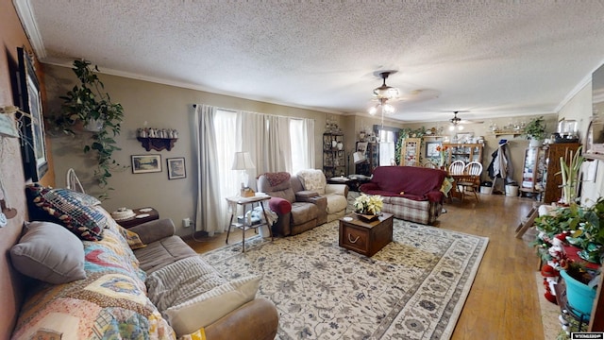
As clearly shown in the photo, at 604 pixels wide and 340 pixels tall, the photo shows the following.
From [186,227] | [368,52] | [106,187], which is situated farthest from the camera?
[186,227]

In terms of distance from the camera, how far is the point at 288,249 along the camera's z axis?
303 centimetres

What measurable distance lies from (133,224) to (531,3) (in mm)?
3826

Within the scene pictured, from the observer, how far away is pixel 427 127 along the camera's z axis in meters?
8.07

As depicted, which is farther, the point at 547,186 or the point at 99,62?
the point at 547,186

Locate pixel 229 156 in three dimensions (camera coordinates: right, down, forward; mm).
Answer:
(-1232, -234, 3838)

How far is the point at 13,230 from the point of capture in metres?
0.93

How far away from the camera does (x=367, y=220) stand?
296 cm

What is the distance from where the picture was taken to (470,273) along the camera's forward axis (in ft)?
8.07

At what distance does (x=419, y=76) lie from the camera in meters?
2.93

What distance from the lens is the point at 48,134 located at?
235 cm

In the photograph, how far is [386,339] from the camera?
1639mm

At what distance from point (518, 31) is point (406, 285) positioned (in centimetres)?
239

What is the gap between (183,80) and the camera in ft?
10.2

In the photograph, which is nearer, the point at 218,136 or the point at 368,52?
the point at 368,52

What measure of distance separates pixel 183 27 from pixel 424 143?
828 centimetres

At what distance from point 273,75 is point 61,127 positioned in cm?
233

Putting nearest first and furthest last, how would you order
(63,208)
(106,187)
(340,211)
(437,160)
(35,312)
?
(35,312), (63,208), (106,187), (340,211), (437,160)

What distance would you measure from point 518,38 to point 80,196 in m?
3.62

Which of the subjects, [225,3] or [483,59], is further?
[483,59]

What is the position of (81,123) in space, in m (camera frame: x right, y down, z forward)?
(-2.46, -0.52, 2.51)

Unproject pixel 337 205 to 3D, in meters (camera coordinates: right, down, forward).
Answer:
(0.67, 0.67, 4.25)

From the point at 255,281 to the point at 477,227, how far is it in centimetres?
420
